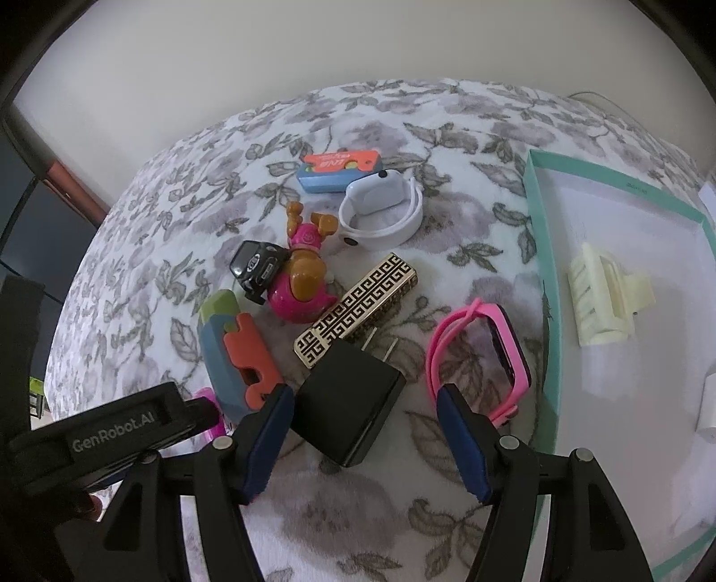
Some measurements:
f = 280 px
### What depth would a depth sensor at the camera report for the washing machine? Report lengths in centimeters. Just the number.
not found

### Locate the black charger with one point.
column 351, row 405

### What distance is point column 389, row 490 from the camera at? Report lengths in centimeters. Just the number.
12.2

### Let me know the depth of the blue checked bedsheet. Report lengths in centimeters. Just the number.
not in frame

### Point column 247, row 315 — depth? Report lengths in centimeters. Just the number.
16.9

